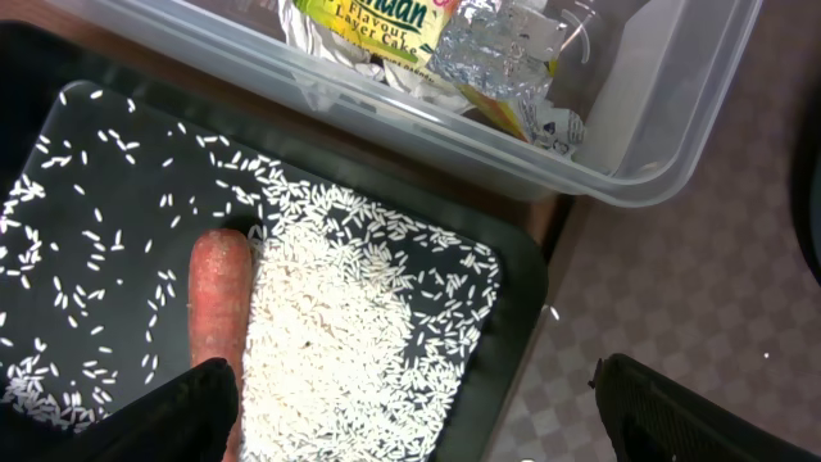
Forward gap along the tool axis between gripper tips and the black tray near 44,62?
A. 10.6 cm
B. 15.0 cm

B

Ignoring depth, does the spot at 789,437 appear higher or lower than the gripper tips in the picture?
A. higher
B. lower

B

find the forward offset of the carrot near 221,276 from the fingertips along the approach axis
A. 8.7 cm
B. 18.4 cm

A

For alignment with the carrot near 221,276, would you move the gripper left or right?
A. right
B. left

B

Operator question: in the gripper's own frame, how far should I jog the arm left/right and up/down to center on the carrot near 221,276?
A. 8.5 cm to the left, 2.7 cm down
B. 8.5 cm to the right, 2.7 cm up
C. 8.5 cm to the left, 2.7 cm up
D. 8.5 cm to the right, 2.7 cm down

A

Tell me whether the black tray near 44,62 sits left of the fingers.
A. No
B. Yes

B

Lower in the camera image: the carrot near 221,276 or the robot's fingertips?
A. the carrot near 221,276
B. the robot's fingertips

B

